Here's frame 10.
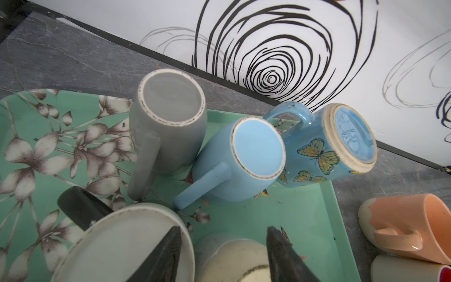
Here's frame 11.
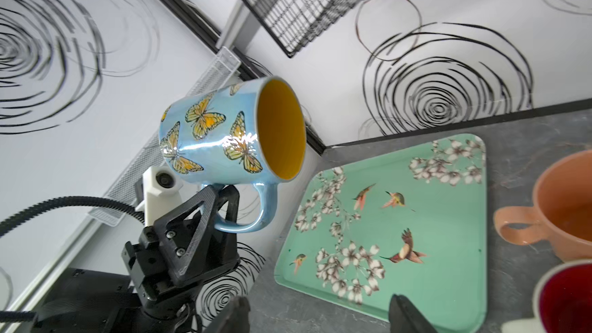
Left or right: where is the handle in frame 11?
right

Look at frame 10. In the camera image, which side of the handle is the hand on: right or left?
right

